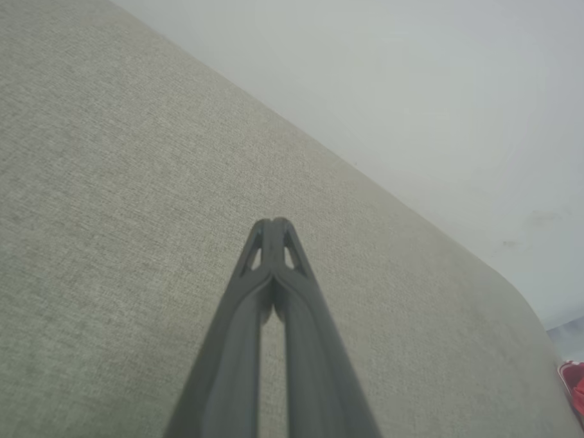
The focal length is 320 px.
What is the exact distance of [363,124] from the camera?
0.61 m

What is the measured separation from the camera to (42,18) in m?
0.25

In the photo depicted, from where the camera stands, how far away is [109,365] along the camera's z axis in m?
0.14

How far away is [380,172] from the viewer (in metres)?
0.69

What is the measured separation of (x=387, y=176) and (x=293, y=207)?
17.91 inches

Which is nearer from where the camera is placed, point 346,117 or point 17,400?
point 17,400

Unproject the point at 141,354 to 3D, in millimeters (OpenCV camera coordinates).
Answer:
(-73, 66, 152)

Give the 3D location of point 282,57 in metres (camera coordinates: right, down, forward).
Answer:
(-0.017, -0.284, 0.538)

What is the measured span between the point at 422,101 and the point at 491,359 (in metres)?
0.44

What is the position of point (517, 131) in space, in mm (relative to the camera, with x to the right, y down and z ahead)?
(444, -173, 613)

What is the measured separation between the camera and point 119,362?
145 mm

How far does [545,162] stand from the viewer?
2.150ft

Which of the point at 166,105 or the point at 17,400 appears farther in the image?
the point at 166,105

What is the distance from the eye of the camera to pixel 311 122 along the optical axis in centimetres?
61.5

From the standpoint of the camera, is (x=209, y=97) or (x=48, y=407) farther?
(x=209, y=97)

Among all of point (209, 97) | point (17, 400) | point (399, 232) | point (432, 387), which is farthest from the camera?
point (399, 232)

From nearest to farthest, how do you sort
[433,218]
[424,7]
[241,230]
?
[241,230]
[424,7]
[433,218]

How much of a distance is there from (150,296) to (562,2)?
704mm

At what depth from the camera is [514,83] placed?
555 mm

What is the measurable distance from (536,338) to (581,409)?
103 mm

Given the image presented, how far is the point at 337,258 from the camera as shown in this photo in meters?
0.29

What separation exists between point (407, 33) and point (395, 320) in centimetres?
46.7

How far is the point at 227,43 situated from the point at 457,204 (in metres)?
0.60
